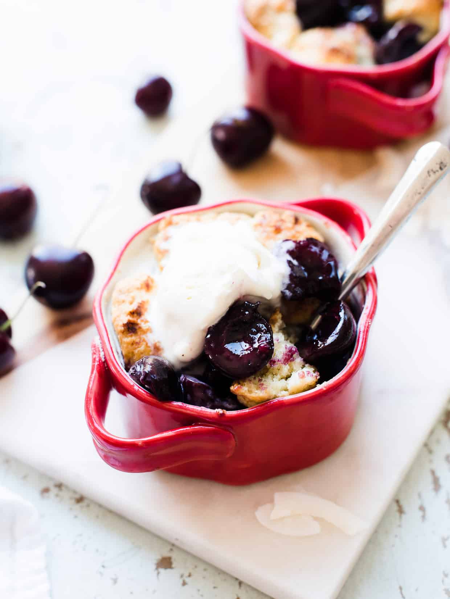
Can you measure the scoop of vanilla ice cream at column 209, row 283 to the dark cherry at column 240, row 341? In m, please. 0.025 meters
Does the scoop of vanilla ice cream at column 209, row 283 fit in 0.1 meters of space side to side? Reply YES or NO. YES
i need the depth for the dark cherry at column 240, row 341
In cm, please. 34.7 centimeters
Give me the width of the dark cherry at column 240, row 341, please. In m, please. 0.023 meters
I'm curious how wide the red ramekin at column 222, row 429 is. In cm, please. 9.7 centimeters
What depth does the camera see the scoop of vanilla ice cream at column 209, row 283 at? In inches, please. 14.1 inches
